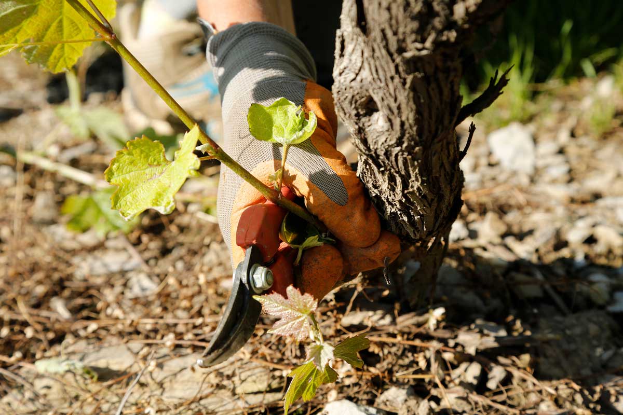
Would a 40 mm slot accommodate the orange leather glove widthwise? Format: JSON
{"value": false}
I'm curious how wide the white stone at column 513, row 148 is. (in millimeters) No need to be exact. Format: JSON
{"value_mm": 67}
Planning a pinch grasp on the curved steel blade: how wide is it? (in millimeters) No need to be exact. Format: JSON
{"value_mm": 22}
